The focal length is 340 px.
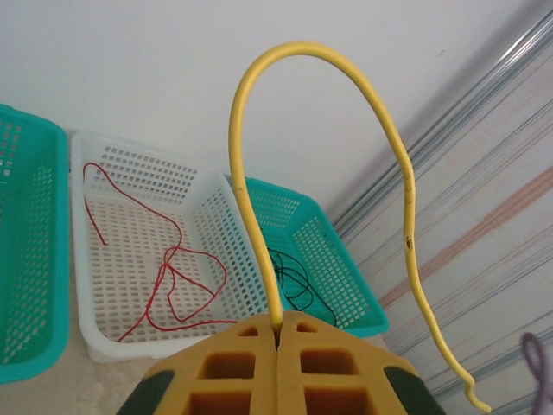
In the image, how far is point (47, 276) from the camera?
328 mm

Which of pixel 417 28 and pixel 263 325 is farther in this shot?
pixel 417 28

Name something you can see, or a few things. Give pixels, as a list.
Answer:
- pale yellow cable (298, 47)

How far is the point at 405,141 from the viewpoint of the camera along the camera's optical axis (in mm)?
895

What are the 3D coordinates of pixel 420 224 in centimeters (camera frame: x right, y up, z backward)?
(36.6, -4.7, -83.4)

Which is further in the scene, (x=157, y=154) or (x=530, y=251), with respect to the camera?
(x=530, y=251)

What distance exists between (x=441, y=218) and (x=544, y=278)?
227mm

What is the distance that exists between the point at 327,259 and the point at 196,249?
299mm

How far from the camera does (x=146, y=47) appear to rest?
519 millimetres

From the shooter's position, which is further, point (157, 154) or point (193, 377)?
point (157, 154)

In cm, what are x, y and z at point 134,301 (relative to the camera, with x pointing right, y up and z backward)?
(-19.1, -13.2, -46.0)

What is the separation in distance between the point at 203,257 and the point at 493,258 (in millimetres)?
602

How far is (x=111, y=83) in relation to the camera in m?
0.541

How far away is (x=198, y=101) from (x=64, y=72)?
0.695 ft

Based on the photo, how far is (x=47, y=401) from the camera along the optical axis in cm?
33.5

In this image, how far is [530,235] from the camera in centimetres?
66.8

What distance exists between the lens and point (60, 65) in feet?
1.632

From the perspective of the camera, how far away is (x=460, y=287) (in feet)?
2.436
